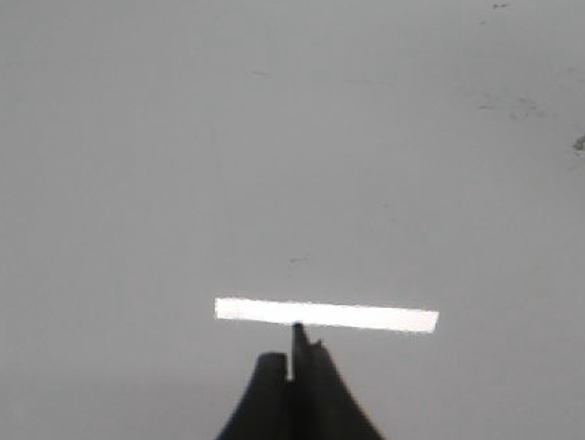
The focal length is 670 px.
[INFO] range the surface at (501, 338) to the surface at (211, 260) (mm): 148
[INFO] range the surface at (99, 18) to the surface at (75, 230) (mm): 117
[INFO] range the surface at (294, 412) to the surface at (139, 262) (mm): 256
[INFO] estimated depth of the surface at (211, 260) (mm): 336
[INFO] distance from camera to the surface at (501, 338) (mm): 333
